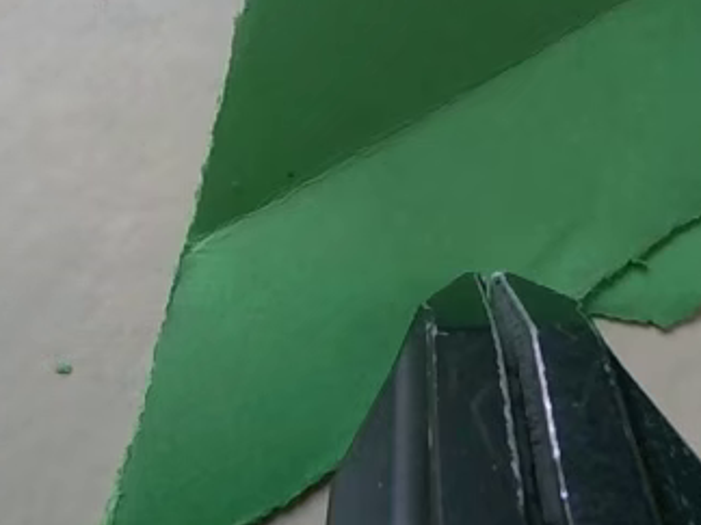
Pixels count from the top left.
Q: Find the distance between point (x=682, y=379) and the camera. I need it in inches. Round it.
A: 4
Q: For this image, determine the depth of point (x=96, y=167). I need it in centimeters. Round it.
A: 12
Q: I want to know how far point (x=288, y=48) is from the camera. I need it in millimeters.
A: 116
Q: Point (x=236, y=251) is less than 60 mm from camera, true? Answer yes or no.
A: No.
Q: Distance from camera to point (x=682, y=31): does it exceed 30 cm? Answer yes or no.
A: No.
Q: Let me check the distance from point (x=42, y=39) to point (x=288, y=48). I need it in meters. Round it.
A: 0.04
